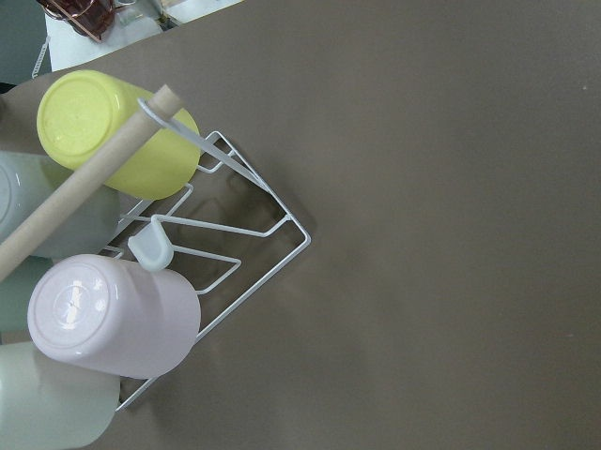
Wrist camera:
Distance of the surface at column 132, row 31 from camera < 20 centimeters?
No.

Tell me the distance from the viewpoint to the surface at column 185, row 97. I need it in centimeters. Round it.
About 41 centimeters.

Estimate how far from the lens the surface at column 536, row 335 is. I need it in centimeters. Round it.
About 32 centimeters.

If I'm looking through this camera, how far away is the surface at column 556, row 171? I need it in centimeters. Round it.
About 33 centimeters.

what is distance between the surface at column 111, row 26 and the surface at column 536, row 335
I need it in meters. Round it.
About 0.59 meters.

